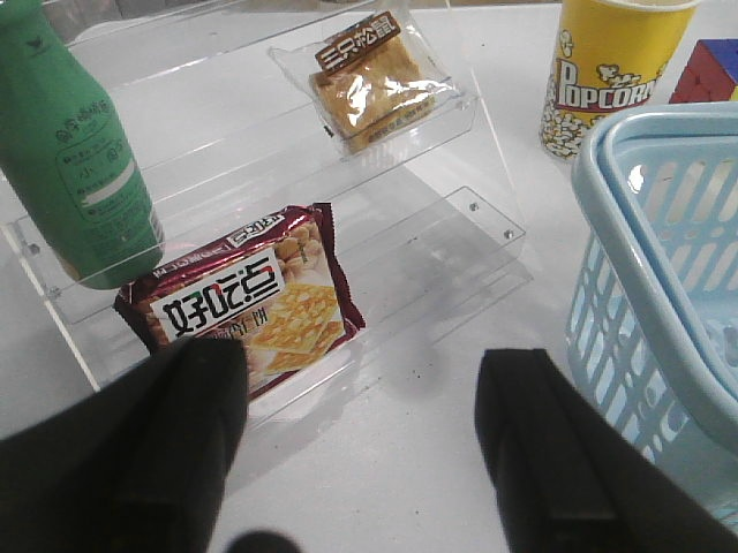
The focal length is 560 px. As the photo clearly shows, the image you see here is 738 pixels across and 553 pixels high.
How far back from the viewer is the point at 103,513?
7.2 centimetres

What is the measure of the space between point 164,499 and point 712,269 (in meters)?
0.470

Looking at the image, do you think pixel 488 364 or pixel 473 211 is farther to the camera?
pixel 473 211

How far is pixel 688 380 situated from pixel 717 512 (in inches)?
4.72

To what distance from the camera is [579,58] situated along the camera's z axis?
52.0cm

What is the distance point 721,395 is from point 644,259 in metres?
0.069

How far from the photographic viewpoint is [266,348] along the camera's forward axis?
1.272 ft

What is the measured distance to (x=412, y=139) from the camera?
0.444 m

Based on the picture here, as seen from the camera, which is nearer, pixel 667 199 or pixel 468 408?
pixel 667 199

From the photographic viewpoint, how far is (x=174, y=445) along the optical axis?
0.083 meters

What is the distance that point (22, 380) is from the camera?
43.6 cm

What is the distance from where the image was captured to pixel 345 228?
54.5 cm

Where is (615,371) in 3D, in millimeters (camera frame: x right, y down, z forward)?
(148, 73, 344)

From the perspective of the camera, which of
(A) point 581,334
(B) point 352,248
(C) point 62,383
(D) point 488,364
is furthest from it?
(B) point 352,248

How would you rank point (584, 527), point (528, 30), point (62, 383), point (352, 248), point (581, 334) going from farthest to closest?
point (528, 30), point (352, 248), point (62, 383), point (581, 334), point (584, 527)

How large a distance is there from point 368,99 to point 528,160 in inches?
10.22

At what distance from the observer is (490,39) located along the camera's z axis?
77.9cm

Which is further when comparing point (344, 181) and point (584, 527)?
point (344, 181)

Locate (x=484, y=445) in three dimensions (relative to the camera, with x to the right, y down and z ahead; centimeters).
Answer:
(2.1, 3.6, 10.6)

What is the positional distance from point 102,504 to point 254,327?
0.305m

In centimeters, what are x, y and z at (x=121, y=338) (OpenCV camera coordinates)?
(-20.2, 7.1, 46.2)

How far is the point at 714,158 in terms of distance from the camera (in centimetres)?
36.6

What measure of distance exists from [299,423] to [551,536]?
361 mm
